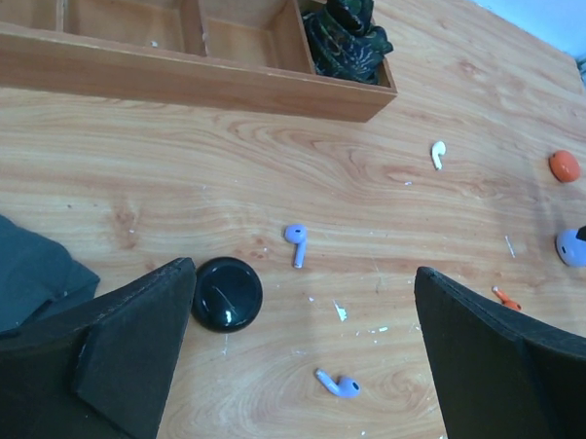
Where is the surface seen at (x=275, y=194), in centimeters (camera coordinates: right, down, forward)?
(-1.3, -2.0, 30.4)

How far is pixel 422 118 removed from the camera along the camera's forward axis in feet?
1.414

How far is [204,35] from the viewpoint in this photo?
264mm

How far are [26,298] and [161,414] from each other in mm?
115

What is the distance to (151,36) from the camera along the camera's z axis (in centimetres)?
29.5

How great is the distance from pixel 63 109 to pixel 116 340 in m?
0.215

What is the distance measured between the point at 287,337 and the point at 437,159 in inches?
10.27

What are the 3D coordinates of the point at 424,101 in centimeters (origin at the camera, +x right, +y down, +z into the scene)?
(15.5, -13.9, 44.3)

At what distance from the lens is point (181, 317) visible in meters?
0.138

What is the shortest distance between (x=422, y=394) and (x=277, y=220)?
18.5cm

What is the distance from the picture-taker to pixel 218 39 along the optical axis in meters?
0.326

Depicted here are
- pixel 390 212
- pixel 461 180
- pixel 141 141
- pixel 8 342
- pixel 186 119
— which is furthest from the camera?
pixel 461 180

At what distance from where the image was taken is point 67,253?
21.3 cm

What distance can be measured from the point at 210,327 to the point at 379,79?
26.2 cm

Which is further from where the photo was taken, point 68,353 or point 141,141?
point 141,141

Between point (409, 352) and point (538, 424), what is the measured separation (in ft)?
0.867

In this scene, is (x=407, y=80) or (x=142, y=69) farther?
(x=407, y=80)

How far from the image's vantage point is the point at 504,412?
0.251ft

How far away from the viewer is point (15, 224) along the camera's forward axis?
0.217 m

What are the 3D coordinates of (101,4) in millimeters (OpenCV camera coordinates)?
(-141, -159, 284)

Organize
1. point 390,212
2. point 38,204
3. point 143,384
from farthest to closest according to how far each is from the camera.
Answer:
point 390,212 > point 38,204 > point 143,384

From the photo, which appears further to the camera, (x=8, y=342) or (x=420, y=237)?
(x=420, y=237)

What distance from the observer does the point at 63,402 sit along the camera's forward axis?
0.242ft
